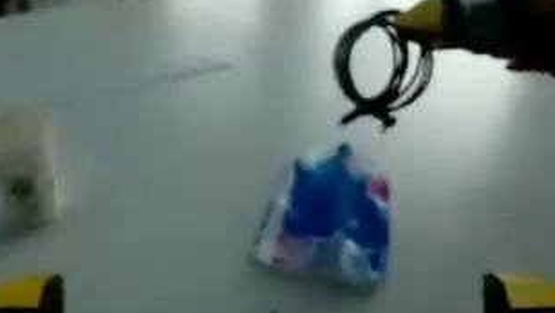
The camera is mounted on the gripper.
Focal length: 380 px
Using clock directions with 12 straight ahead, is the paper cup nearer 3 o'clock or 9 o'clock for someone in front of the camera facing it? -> 3 o'clock
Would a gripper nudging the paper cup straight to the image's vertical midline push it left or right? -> right
